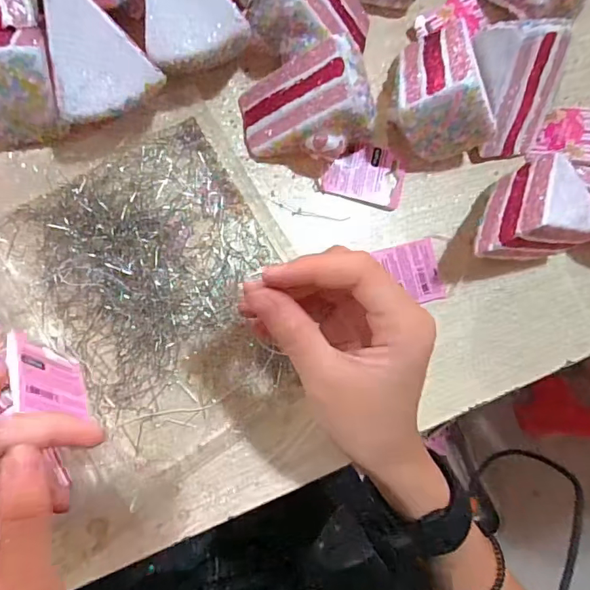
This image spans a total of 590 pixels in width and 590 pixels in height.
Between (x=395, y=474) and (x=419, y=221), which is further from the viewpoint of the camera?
(x=419, y=221)

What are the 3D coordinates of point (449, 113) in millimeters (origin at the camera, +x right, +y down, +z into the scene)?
(97, -115, 311)

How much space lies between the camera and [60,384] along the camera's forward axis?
256mm

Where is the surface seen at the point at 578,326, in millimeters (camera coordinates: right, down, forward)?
(215, 24, 380)

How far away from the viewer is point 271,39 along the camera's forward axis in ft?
1.078

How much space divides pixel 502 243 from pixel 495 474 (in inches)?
37.08

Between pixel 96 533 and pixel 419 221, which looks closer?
pixel 96 533

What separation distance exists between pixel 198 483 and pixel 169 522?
0.030 meters

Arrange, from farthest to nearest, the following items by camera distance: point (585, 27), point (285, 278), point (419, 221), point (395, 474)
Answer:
point (585, 27)
point (419, 221)
point (395, 474)
point (285, 278)

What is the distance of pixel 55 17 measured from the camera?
26.2 centimetres

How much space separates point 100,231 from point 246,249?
0.098 meters

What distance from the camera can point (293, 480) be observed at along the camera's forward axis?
1.076 ft

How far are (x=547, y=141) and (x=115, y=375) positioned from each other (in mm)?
358

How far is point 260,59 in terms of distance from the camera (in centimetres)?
35.1

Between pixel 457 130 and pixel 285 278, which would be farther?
pixel 457 130

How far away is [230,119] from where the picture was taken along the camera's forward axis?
0.344 metres

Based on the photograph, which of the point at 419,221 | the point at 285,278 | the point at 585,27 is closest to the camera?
the point at 285,278

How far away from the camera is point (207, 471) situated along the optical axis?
1.043 ft

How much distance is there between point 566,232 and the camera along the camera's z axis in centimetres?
30.6

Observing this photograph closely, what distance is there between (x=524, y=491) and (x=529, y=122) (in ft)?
3.004

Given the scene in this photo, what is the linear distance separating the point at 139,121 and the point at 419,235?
215 mm

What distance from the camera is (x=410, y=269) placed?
355 mm

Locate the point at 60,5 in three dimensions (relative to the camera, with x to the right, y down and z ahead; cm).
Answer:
(-13.0, -16.1, 26.1)
